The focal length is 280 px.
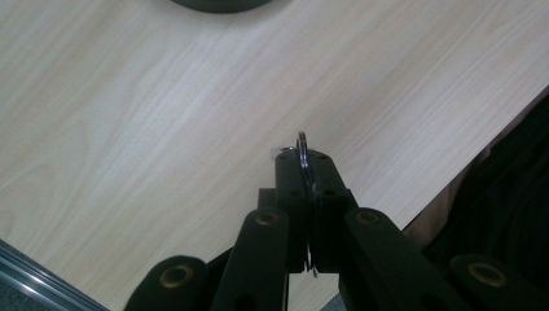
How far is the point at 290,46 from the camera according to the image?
0.208m

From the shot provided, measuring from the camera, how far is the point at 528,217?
0.292 m

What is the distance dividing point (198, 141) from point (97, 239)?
11.2 centimetres

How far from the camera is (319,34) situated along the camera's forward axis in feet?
0.685

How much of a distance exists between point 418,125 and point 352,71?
0.071 m

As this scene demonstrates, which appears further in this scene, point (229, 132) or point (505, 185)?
point (505, 185)

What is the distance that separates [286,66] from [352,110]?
6.2cm

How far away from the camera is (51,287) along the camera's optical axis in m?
0.225

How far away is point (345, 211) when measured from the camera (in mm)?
79

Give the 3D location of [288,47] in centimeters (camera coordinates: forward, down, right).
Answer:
(20.8, -8.0, 1.0)

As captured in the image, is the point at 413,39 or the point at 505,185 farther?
the point at 505,185

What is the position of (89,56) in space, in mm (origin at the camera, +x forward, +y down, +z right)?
(196, -70, -130)

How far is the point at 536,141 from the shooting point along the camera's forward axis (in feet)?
0.936

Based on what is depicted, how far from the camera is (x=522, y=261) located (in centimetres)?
30.8

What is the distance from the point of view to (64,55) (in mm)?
195
